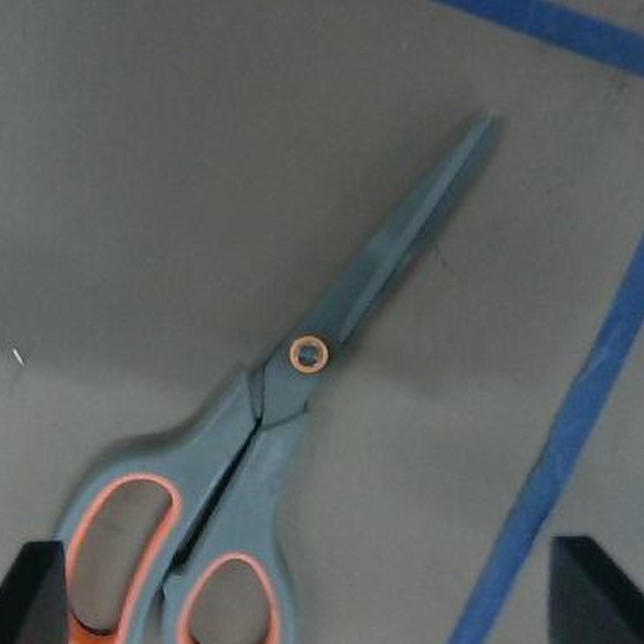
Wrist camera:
How far are the fingers' ends from the handle near (238,535)? Answer: around 7.7 cm
